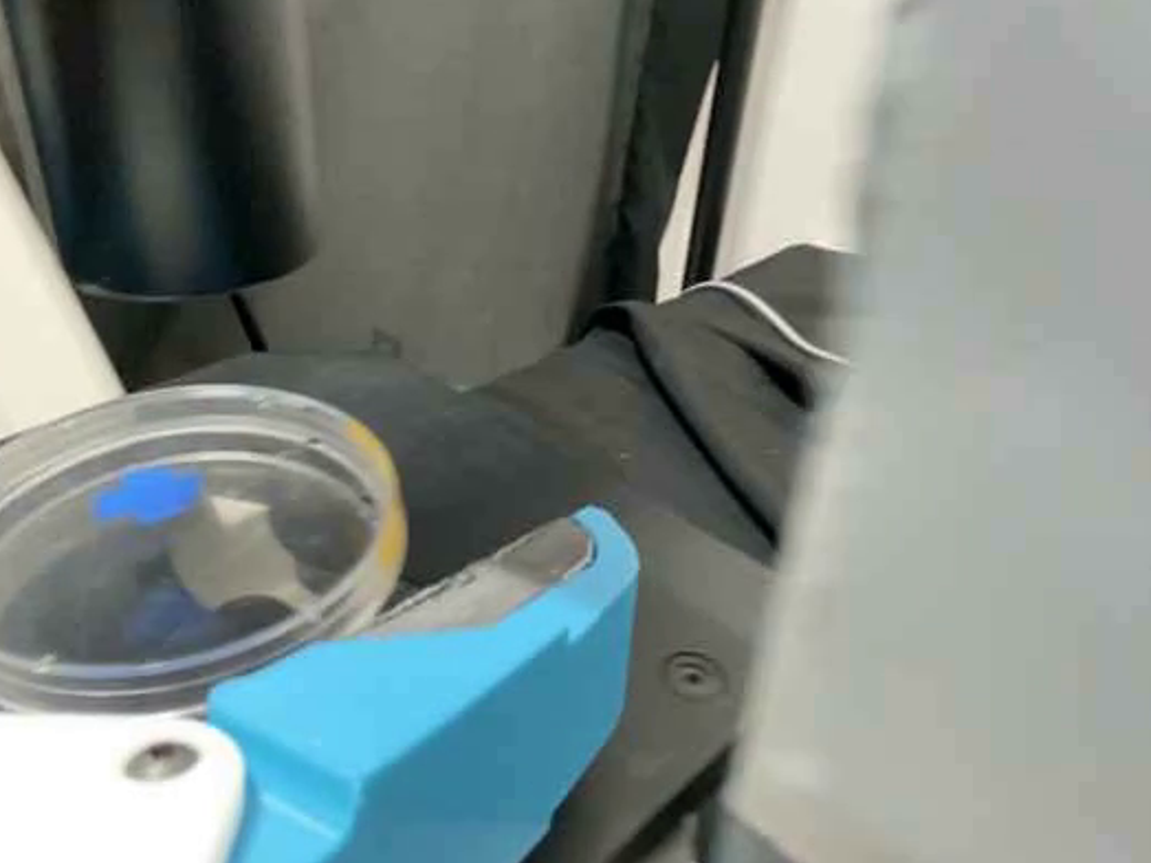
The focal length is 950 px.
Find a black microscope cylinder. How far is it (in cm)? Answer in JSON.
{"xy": [152, 82], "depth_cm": 14.0}
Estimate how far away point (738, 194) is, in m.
0.993
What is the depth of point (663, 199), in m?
1.005
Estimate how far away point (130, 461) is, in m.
0.224
